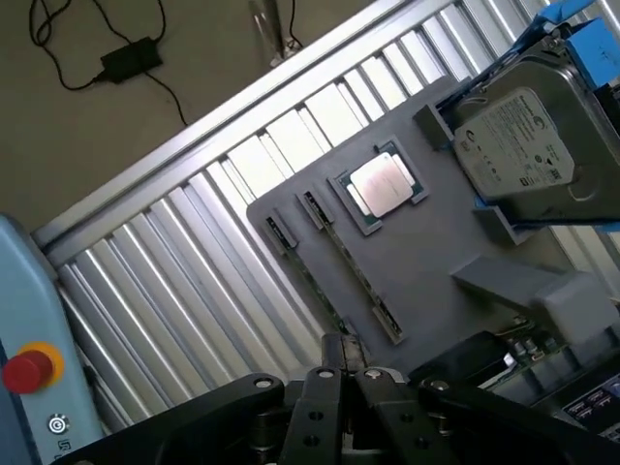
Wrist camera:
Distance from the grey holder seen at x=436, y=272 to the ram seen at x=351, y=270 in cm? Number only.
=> 7.2
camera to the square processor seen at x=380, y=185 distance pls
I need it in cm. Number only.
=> 30.4
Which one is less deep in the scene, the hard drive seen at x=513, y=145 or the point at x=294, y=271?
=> hard drive seen at x=513, y=145
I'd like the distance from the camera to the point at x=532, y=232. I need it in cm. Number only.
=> 28.2
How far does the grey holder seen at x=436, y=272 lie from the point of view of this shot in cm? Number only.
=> 32.0
